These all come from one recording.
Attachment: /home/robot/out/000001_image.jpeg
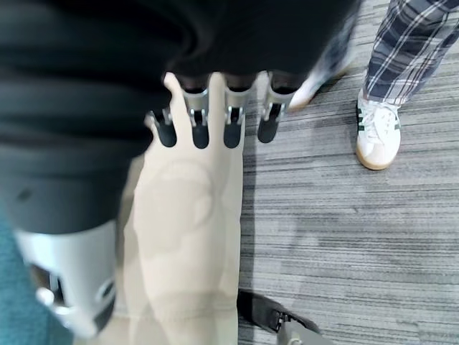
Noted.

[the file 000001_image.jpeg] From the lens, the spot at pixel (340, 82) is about 75.7 centimetres away.
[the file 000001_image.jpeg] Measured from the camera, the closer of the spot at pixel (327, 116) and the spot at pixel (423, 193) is the spot at pixel (423, 193).
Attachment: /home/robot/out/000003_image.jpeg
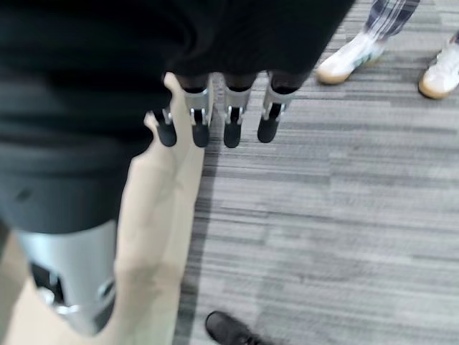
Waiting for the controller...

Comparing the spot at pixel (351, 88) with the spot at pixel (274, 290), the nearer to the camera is the spot at pixel (274, 290).
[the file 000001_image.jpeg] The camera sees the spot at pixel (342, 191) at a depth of 63.8 centimetres.
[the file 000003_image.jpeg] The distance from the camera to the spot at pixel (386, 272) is 57.6 centimetres.
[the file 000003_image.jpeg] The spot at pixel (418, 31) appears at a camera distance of 83.1 centimetres.
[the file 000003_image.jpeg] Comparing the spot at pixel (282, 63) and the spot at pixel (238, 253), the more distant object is the spot at pixel (238, 253).
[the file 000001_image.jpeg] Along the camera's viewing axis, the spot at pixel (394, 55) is 44.3 centimetres out.
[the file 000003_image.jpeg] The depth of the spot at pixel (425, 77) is 71.0 centimetres.
